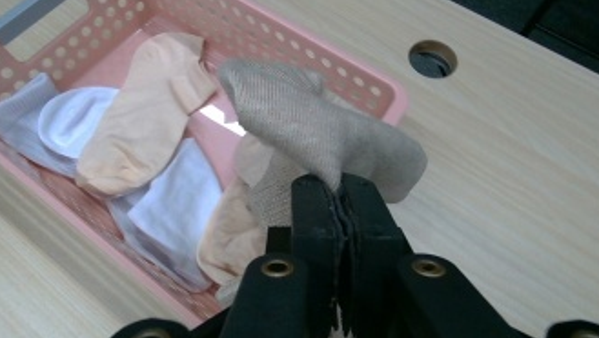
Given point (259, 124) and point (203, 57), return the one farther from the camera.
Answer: point (203, 57)
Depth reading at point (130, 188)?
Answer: 30.2 cm
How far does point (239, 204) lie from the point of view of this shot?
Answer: 30.1 cm
